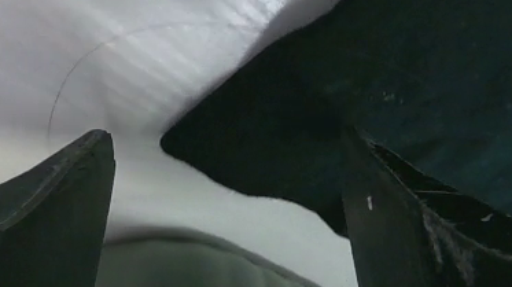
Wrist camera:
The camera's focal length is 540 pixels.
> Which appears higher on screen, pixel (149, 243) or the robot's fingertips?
The robot's fingertips.
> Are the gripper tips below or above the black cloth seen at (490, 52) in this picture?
Below.
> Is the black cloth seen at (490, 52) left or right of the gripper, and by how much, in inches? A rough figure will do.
3 in to the right.
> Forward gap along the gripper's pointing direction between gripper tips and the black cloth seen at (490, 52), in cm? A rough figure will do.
1 cm.
